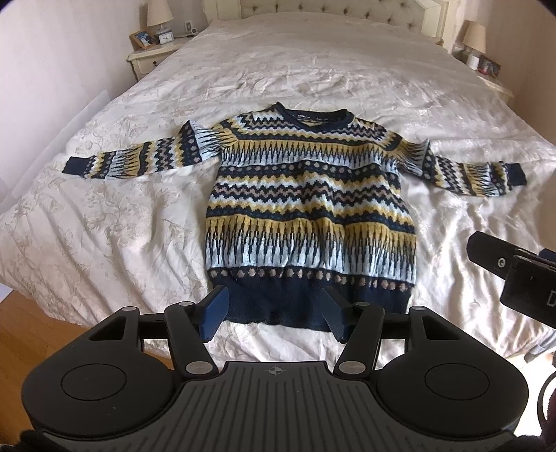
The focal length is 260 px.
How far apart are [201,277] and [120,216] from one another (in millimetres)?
201

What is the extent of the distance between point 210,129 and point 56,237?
0.42 meters

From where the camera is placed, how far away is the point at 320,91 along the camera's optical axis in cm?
68.3

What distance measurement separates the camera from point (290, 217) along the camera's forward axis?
1.352 ft

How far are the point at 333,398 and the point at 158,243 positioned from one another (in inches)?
15.41

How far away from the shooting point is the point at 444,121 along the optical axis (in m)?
0.61

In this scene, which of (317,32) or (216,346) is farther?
(317,32)

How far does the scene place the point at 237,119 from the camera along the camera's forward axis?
1.871ft

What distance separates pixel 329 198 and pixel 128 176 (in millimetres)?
414

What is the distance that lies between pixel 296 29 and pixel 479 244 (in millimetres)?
1498

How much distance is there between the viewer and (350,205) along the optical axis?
42.3 centimetres

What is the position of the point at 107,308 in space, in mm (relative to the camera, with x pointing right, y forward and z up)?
(-271, 344, -126)

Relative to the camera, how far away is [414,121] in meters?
0.60

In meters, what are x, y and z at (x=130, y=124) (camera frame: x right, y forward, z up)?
(-0.390, 0.582, 0.287)

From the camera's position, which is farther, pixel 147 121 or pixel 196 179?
pixel 147 121

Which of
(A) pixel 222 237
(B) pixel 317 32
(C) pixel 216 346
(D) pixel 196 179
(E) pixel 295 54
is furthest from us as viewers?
(B) pixel 317 32

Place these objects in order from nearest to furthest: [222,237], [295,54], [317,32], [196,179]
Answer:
[222,237] < [196,179] < [295,54] < [317,32]

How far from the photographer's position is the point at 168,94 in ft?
2.29

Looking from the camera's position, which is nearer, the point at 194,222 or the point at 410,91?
the point at 194,222

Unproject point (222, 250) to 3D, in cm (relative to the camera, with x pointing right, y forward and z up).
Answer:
(-7.6, 37.7, -2.9)

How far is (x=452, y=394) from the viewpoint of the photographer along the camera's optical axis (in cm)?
4.2

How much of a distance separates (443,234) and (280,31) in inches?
52.32

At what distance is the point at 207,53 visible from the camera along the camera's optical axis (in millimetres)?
931
